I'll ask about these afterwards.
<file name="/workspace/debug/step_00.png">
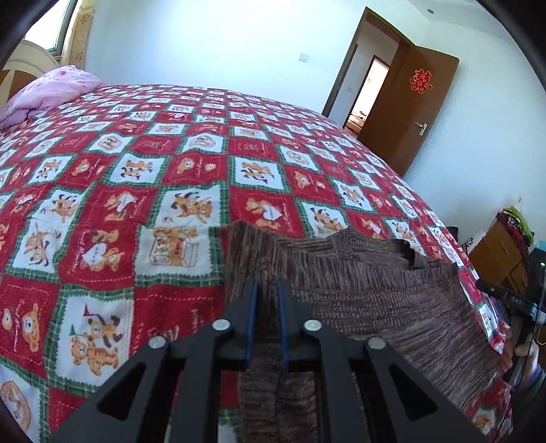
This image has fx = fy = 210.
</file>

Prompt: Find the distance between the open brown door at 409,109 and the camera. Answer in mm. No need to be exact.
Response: Approximately 1663 millimeters

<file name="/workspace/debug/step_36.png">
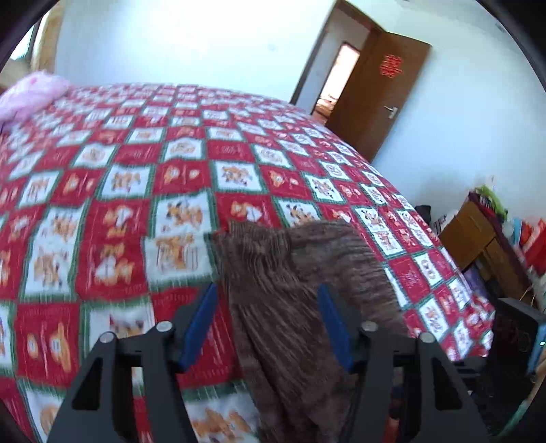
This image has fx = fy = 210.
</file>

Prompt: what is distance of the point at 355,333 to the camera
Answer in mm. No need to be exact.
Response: Approximately 71 millimeters

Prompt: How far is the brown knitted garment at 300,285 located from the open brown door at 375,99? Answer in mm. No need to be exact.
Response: Approximately 2628 millimeters

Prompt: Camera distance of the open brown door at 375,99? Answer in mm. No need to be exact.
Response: Approximately 1851 millimeters

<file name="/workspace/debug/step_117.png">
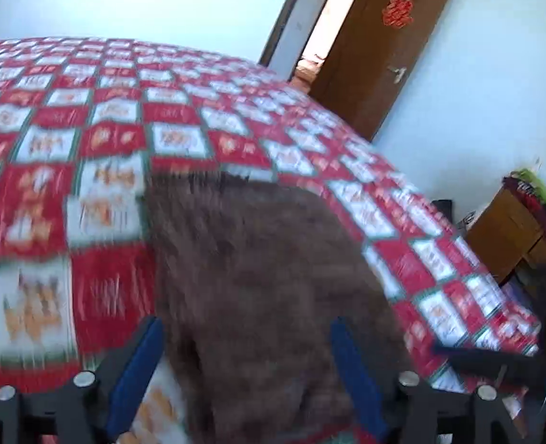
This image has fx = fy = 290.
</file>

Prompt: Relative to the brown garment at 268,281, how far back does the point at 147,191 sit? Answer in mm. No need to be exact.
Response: Approximately 51 millimeters

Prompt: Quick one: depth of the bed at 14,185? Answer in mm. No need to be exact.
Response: Approximately 216 millimeters

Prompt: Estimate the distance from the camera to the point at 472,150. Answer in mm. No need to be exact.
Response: Approximately 1695 millimeters

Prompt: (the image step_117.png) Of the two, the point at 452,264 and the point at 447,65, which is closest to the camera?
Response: The point at 452,264

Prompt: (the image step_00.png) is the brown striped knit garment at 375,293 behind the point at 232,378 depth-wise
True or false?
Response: True

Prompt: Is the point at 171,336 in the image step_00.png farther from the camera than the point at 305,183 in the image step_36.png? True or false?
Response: False

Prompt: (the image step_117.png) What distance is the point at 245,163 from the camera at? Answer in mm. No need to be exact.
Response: Approximately 416 millimeters

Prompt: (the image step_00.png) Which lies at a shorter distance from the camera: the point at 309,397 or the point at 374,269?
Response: The point at 309,397

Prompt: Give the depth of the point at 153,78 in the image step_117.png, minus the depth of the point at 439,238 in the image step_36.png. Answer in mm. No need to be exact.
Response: -519 millimeters

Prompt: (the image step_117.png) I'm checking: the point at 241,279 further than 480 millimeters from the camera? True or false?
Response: False

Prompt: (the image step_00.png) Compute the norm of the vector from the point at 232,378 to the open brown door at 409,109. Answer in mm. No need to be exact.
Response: Approximately 2722 millimeters

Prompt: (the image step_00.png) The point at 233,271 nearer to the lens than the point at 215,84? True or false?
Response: True

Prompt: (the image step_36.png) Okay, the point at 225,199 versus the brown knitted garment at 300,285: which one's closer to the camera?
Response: The brown knitted garment at 300,285

